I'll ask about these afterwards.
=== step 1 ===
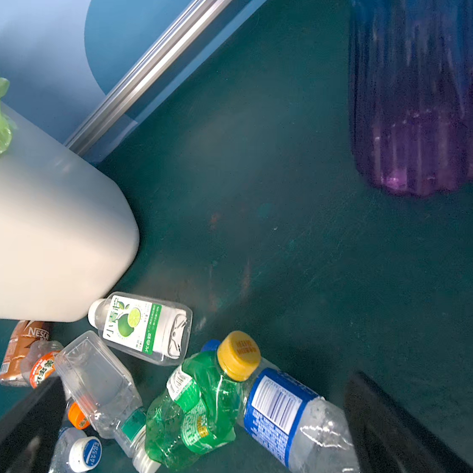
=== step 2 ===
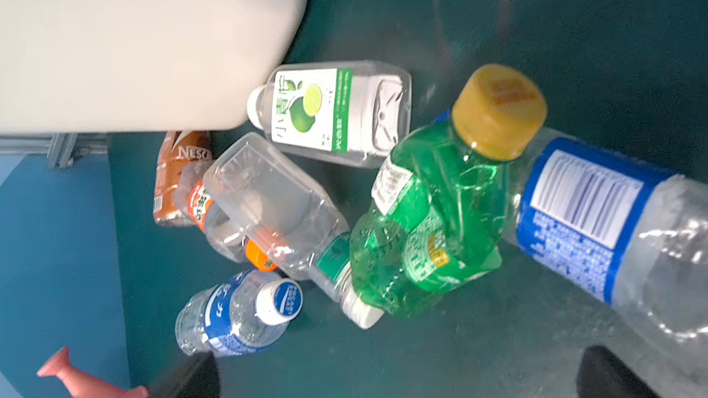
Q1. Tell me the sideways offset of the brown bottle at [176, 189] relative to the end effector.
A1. Left 20.8 centimetres

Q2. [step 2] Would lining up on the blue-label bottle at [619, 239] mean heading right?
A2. Yes

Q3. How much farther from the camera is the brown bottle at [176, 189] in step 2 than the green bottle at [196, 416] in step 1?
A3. 16.5 centimetres

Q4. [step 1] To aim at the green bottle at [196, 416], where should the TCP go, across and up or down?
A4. Right 0.2 centimetres / down 15.0 centimetres

